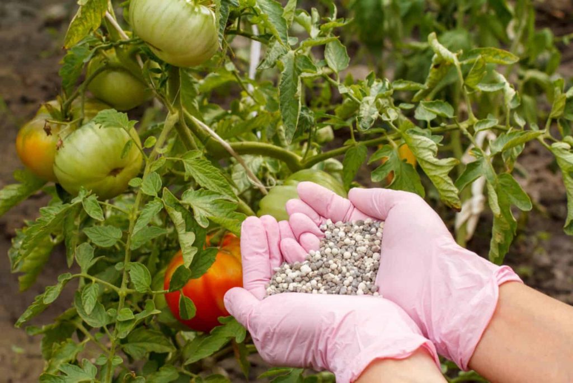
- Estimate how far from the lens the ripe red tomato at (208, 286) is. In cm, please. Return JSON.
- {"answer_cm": 88.9}
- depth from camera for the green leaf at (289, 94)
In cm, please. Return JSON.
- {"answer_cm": 81.0}
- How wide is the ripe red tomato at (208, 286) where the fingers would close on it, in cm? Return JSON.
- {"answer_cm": 8.8}
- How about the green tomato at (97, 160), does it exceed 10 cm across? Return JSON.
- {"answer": false}
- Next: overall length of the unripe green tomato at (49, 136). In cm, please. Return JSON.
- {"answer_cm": 7.7}
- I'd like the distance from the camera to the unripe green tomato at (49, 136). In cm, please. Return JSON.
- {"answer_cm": 86.9}
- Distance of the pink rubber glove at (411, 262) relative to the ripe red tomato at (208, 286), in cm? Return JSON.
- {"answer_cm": 18.2}
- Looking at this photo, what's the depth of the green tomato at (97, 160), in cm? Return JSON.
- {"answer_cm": 84.2}
